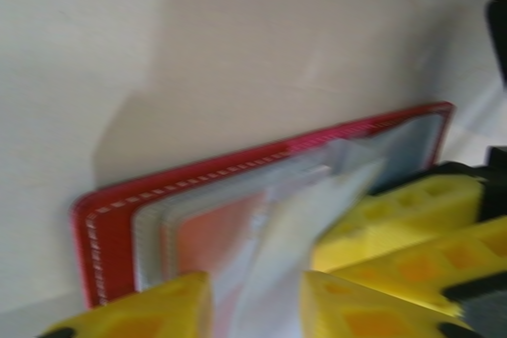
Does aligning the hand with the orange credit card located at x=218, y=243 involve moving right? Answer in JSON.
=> {"answer": false}
